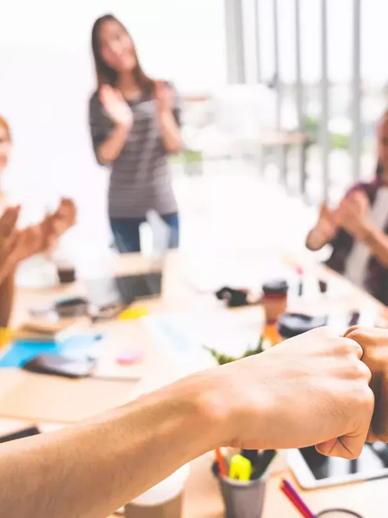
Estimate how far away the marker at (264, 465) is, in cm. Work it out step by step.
Edges: (271, 449), (252, 479)
Physical size across the line of sight ~ 5.5 cm
Apparent size = sqrt((271 - 252)**2 + (479 - 449)**2) = 36 px
Focal length ~ 560 px
Distance = focal length * physical size / apparent size = 560 * 5.5 / 36 = 85.6 cm
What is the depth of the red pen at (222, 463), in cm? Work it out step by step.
Edges: (217, 448), (224, 476)
Physical size across the line of sight ~ 4.5 cm
Apparent size = sqrt((224 - 217)**2 + (476 - 448)**2) = 29 px
Distance = focal length * physical size / apparent size = 560 * 4.5 / 29 = 86.9 cm
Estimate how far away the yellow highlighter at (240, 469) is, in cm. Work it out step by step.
Edges: (240, 454), (240, 481)
Physical size across the line of sight ~ 4.1 cm
Apparent size = 481 - 454 = 27 px
Distance = focal length * physical size / apparent size = 560 * 4.1 / 27 = 85.0 cm
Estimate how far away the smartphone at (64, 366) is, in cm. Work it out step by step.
Edges: (23, 364), (95, 369)
Physical size across the line of sight ~ 17.1 cm
Apparent size = sqrt((95 - 23)**2 + (369 - 364)**2) = 72 px
Distance = focal length * physical size / apparent size = 560 * 17.1 / 72 = 133.0 cm
